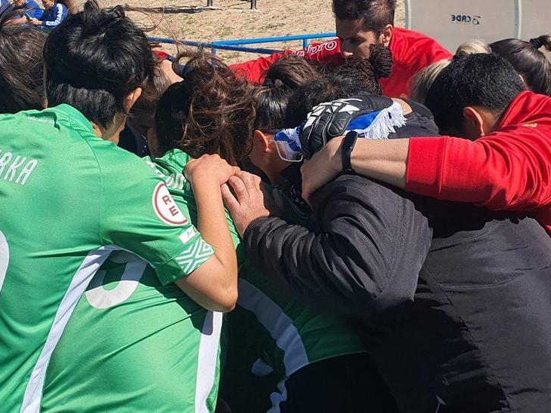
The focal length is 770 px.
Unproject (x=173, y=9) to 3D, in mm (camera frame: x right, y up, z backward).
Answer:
(-3284, 6359, -24663)

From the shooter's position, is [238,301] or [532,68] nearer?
[238,301]

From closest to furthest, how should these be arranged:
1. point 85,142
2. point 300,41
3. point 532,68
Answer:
point 85,142 → point 532,68 → point 300,41

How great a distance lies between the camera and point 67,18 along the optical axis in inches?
86.8

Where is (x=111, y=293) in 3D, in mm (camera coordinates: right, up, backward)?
(-420, -223, -1947)

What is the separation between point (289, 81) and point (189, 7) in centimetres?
2348

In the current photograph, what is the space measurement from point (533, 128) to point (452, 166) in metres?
0.43

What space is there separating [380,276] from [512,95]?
99 cm

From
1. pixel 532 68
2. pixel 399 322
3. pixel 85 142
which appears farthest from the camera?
pixel 532 68

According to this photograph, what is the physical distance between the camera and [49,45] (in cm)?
214

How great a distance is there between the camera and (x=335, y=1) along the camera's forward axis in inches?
167

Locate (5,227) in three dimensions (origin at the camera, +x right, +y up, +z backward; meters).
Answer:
(-0.63, -0.05, -1.77)

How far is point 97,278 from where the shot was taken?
195 cm

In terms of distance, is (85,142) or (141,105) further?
(141,105)

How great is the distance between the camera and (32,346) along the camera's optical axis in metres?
1.80

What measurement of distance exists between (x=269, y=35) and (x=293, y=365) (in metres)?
18.3

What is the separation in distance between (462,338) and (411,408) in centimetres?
29

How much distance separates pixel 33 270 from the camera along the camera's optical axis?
176cm

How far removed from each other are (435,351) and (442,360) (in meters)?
0.03

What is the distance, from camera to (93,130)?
82.6 inches

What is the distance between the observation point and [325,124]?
222 cm

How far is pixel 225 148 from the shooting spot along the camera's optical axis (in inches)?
99.1

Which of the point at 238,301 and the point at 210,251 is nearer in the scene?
the point at 210,251
